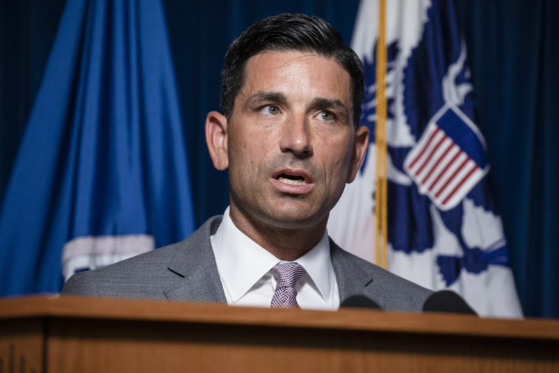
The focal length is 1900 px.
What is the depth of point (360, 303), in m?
1.83
